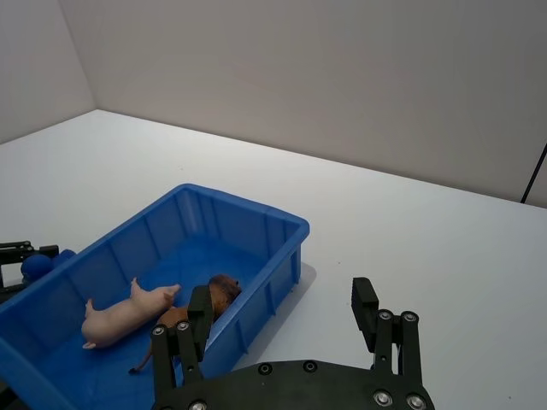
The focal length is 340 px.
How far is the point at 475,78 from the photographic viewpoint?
40.3cm

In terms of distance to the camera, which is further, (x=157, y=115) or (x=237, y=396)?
(x=157, y=115)

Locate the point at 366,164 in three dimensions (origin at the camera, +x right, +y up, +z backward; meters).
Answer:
(0.153, 0.067, -0.549)

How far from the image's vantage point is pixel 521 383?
0.26 meters

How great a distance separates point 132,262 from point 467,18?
1.519 feet

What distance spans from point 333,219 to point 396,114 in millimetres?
179

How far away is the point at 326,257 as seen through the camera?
1.286ft

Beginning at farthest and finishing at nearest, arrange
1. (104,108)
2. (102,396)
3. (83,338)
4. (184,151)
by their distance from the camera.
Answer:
1. (104,108)
2. (184,151)
3. (83,338)
4. (102,396)

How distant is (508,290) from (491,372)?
0.10 meters

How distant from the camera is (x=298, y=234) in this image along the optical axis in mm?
323

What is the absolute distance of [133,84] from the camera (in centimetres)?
75.0

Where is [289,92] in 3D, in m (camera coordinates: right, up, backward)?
(0.028, 0.186, -0.553)

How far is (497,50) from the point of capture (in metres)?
0.38

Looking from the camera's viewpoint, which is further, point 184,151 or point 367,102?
point 184,151

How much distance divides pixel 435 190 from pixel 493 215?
82 mm

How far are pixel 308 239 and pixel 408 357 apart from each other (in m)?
0.29

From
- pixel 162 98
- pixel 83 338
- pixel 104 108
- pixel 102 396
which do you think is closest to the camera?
pixel 102 396

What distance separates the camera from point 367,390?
103 mm

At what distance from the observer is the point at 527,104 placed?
38.7 cm

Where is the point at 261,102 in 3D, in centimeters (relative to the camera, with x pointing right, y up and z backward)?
(-2.0, 18.1, -59.4)

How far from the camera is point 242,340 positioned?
284 mm

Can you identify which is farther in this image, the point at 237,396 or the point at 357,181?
the point at 357,181

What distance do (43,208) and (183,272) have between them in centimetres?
29.6
